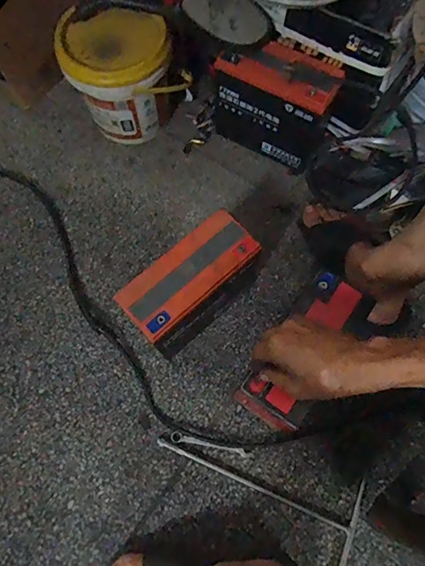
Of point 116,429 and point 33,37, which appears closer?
point 116,429

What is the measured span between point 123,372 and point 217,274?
0.24 meters

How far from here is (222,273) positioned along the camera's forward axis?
51.4cm

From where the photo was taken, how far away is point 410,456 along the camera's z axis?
61.1cm

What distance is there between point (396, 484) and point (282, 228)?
42.4cm

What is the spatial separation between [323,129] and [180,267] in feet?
1.33

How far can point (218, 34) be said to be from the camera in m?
0.62

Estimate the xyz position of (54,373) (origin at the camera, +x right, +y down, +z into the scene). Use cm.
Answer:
(-24.3, 13.9, 64.1)

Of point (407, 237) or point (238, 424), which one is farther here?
point (238, 424)

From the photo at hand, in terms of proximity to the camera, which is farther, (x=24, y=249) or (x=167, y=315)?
(x=24, y=249)

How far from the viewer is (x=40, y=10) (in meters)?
0.75

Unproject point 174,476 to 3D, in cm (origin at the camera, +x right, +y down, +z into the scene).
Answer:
(-5.5, 27.5, 59.5)

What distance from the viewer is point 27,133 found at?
0.80 metres

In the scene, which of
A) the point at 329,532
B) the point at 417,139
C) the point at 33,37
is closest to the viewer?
the point at 329,532

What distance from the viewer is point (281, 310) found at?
67.4 cm

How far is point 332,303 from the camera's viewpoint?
20.54 inches

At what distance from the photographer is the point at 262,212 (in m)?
0.73

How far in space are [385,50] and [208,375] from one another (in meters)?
0.53

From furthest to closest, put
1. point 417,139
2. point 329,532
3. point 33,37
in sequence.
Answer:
point 33,37, point 417,139, point 329,532

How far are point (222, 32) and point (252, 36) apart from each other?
45 mm

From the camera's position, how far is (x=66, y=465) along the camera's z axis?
600 mm

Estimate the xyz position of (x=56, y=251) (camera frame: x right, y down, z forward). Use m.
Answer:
(-0.266, -0.053, 0.706)

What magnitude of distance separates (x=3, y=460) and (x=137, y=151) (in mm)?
556
